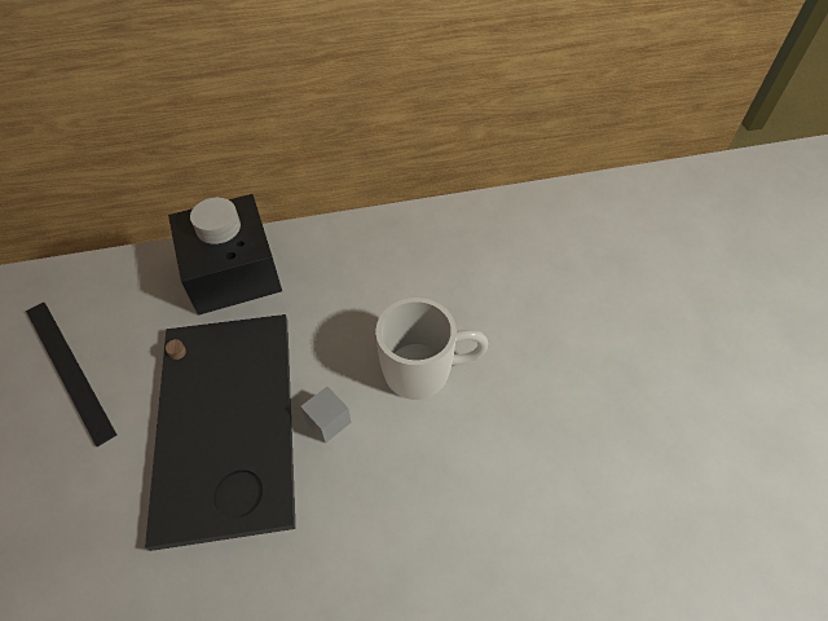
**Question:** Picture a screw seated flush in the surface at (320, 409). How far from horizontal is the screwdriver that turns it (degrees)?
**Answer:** approx. 90°

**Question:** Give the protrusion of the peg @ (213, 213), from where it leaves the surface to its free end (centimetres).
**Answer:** approx. 2.1 centimeters

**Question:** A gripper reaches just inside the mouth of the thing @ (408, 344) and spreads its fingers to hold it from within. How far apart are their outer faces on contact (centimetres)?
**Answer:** approx. 6.3 centimeters

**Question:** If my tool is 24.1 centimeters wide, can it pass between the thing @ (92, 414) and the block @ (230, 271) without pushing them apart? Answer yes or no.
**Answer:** no

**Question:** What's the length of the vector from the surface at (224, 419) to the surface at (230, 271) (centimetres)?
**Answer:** approx. 14.9 centimeters

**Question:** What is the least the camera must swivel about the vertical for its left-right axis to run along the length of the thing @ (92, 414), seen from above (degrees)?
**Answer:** approx. 52°

